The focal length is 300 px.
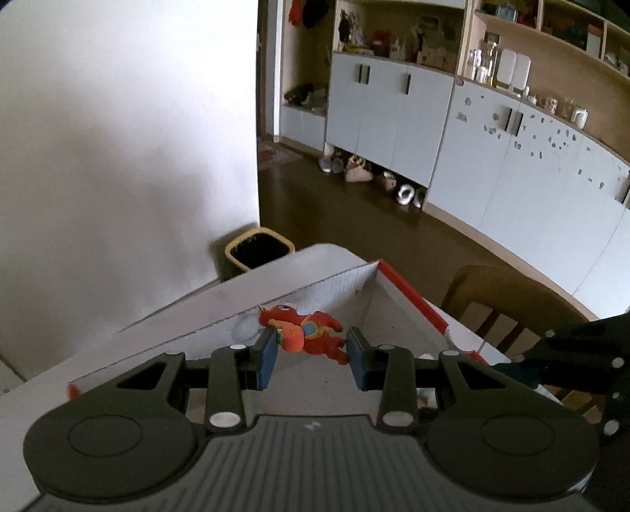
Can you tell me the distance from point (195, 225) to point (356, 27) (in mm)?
1927

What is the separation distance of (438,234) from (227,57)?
4.951ft

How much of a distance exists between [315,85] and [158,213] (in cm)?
216.0

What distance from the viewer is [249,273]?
368mm

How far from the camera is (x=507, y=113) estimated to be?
1.162 metres

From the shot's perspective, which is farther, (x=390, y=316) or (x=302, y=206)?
(x=302, y=206)

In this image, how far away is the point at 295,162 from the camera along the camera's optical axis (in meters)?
2.369

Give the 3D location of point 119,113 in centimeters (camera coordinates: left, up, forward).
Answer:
(52.8, 40.7, 60.7)

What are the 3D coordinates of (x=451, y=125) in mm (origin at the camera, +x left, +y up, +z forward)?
(-821, 797, 1452)

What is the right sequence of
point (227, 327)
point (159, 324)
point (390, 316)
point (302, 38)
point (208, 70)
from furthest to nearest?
point (302, 38)
point (208, 70)
point (159, 324)
point (390, 316)
point (227, 327)

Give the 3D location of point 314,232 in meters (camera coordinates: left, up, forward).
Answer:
(-0.020, 0.166, 1.667)

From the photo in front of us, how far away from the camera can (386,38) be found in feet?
5.505

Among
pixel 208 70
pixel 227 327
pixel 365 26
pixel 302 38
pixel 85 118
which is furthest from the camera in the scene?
pixel 302 38

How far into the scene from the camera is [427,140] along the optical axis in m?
1.618

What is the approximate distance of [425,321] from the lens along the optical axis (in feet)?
0.687

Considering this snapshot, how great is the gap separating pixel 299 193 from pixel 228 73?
1242 mm

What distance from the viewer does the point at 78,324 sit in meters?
0.823

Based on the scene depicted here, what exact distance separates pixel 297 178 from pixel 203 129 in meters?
1.347

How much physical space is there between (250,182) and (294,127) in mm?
1629

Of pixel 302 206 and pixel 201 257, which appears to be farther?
pixel 302 206

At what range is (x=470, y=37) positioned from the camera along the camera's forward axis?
1.111 meters

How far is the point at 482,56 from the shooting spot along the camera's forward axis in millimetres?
1217

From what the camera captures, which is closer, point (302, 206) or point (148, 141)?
point (148, 141)
